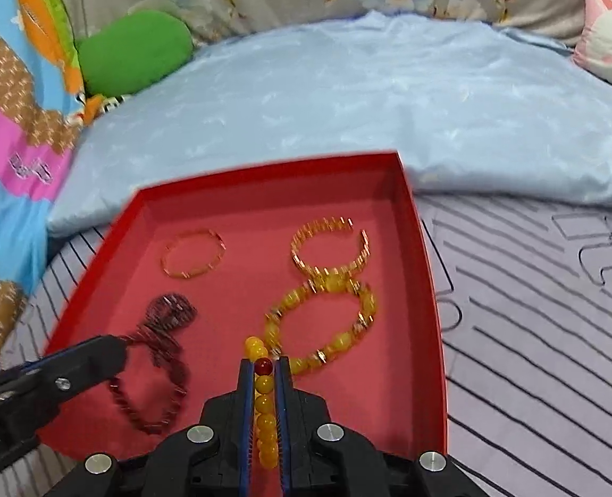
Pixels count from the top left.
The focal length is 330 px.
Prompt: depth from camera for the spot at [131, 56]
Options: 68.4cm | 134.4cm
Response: 68.4cm

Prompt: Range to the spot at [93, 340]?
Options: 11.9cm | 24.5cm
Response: 11.9cm

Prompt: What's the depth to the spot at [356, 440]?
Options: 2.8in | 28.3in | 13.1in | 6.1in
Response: 2.8in

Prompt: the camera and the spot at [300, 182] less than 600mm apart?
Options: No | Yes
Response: Yes

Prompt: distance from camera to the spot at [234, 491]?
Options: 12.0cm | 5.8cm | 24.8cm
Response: 5.8cm

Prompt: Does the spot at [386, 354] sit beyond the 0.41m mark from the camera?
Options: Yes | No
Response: No

